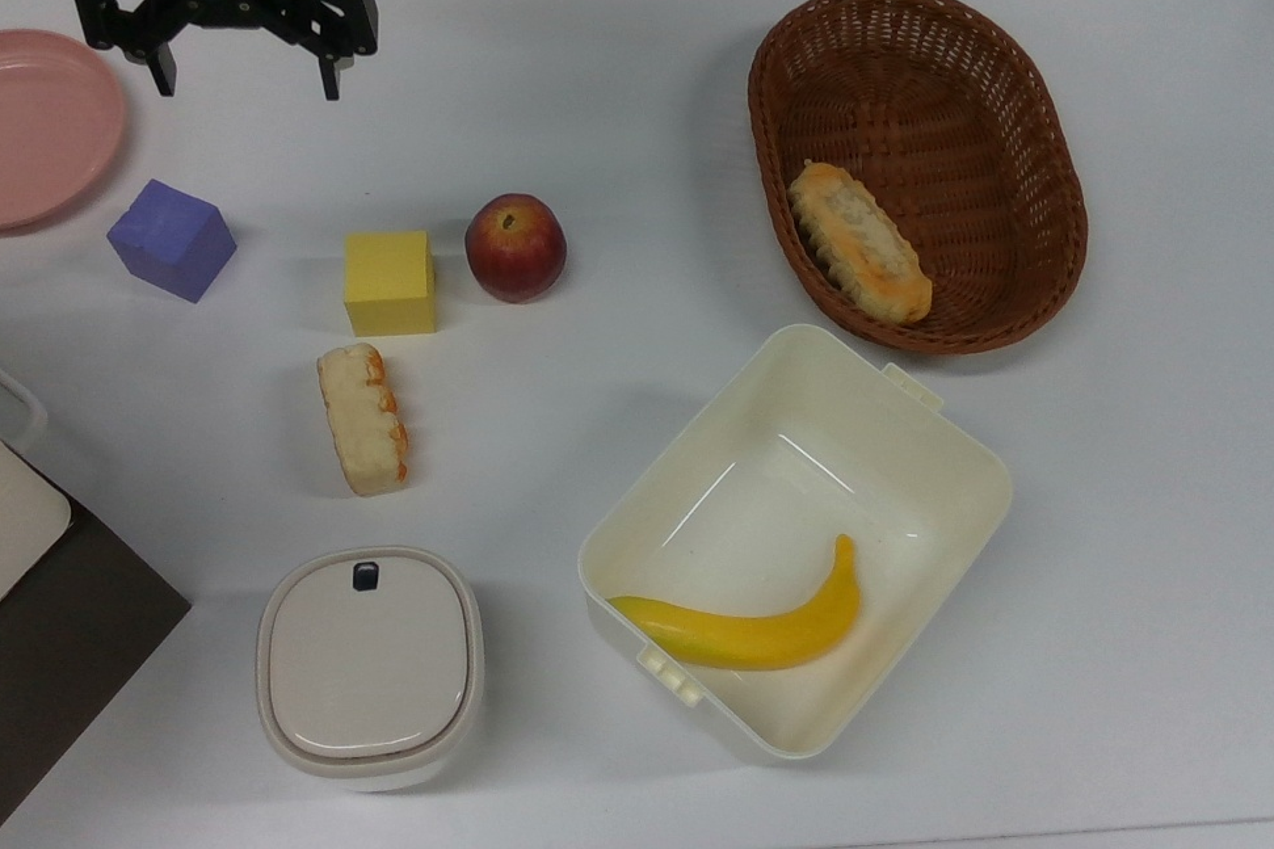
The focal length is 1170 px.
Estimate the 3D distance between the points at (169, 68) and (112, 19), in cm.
4.7
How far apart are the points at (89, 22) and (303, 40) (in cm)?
10.9
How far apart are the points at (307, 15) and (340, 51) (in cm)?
2.9
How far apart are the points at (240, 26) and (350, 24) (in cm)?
5.8
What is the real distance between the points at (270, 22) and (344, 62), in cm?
5.9
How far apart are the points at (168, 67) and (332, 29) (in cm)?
10.3
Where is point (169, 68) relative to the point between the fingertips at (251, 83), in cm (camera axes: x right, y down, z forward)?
-4.2, -0.5, -1.4
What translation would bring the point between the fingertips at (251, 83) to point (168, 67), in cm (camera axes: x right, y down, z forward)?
-4.3, -0.5, -1.4
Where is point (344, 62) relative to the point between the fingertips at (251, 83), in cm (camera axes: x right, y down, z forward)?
5.8, -0.7, -2.1
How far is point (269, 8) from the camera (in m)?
0.598
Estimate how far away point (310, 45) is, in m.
0.628
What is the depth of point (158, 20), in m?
0.600
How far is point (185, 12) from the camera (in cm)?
59.1
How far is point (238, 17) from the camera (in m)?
0.608
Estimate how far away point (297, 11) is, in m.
0.621
